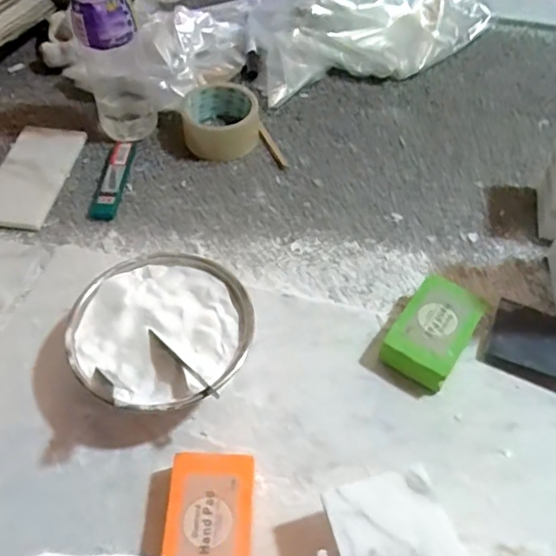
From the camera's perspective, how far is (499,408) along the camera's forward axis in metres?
0.478

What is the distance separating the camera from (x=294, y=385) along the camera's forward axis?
48.5cm

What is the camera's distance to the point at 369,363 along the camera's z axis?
1.634ft

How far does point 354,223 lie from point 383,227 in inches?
1.20

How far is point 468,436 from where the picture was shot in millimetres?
464

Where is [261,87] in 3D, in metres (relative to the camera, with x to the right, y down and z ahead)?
(-0.020, -0.243, 0.735)

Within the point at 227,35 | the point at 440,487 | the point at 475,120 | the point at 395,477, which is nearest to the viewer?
the point at 395,477

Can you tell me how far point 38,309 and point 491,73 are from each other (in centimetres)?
63.8

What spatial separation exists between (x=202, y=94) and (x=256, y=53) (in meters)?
0.138

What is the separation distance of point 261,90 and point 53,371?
0.437 meters

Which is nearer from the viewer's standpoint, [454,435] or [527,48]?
[454,435]

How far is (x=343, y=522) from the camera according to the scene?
1.228ft

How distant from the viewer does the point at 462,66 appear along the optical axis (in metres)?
0.779

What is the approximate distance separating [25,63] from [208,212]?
0.378 m

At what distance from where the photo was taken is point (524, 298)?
0.556 m

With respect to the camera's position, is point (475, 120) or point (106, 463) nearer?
point (106, 463)

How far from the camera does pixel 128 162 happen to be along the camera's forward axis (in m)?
0.650

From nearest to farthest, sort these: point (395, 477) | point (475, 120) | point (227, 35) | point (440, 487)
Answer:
point (395, 477) → point (440, 487) → point (475, 120) → point (227, 35)

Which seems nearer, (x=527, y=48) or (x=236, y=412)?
(x=236, y=412)

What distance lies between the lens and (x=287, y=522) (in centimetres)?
42.3

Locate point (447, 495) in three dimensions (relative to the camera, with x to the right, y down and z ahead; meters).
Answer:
(0.128, 0.165, 0.435)

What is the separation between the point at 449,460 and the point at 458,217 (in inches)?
10.81

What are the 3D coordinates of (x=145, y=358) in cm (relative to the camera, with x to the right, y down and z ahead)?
(-10.7, 6.4, 46.1)
